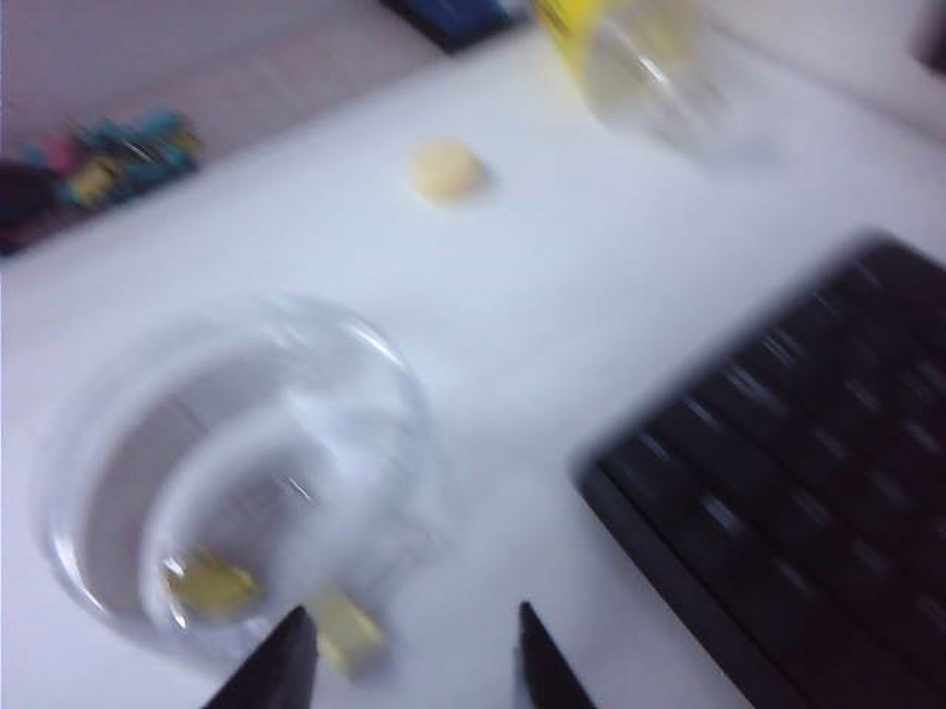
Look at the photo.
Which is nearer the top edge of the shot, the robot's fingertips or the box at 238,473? The box at 238,473.
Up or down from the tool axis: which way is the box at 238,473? Down.
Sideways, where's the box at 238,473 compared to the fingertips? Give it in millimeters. Left: 80 millimeters.
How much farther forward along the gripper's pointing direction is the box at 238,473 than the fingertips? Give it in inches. 4.7 inches.
